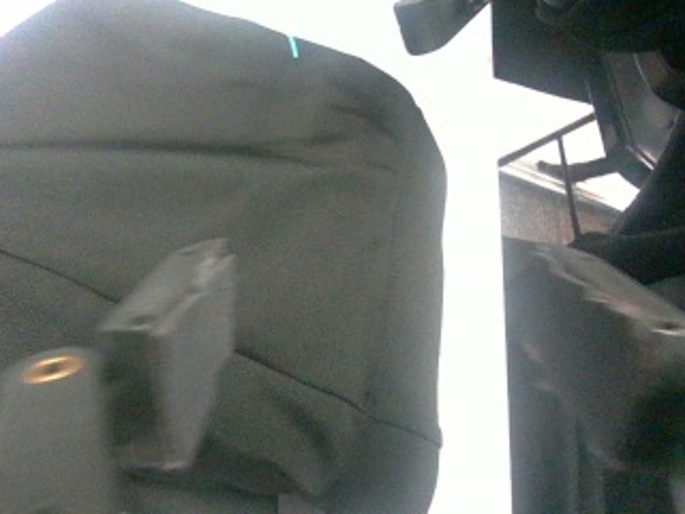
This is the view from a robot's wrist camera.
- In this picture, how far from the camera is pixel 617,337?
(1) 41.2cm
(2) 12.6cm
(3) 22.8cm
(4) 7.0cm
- 4
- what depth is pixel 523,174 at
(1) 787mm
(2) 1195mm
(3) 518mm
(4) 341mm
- 2
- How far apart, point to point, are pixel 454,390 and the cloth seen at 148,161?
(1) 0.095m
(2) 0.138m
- 2
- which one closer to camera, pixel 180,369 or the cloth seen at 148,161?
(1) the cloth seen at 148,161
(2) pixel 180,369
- 2
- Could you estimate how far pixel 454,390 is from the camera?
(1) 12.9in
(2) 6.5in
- 2
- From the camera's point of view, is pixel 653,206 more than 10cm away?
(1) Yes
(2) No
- 1
